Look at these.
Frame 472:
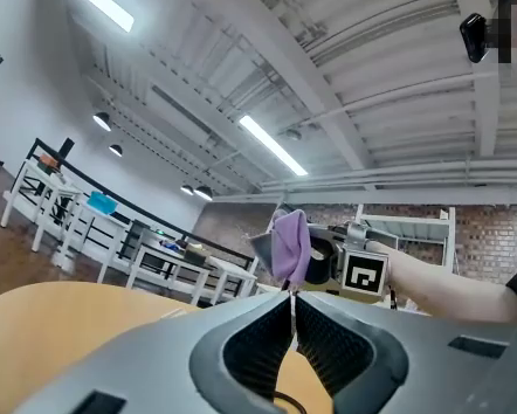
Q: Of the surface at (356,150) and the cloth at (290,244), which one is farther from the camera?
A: surface at (356,150)
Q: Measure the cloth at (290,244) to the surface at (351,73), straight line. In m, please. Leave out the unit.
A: 1.98
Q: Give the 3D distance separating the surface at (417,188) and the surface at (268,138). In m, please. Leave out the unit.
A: 2.11
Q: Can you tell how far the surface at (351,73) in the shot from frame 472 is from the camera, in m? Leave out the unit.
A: 1.34
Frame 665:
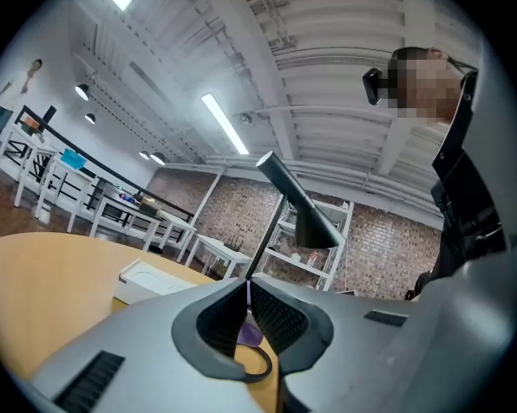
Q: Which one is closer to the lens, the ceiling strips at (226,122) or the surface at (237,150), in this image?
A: ceiling strips at (226,122)
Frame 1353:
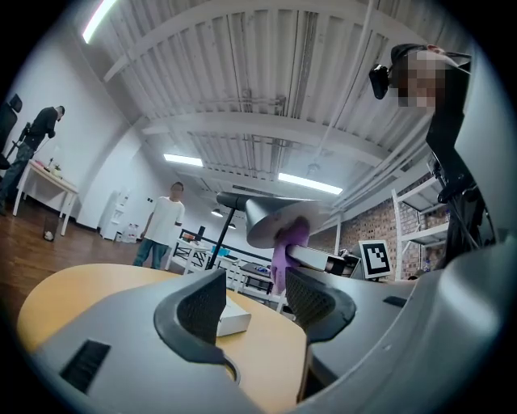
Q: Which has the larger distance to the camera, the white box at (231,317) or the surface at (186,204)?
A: surface at (186,204)
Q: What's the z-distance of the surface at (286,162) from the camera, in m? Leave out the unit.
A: 2.50
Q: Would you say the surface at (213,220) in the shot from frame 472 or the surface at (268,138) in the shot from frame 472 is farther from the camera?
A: surface at (213,220) in the shot from frame 472
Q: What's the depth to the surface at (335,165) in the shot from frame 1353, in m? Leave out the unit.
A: 2.10
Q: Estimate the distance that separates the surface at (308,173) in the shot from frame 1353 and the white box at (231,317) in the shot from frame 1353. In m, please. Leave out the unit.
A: 2.32
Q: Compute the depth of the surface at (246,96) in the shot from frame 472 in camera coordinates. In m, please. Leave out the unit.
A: 2.29
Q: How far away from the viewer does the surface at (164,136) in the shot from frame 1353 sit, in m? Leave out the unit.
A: 2.59
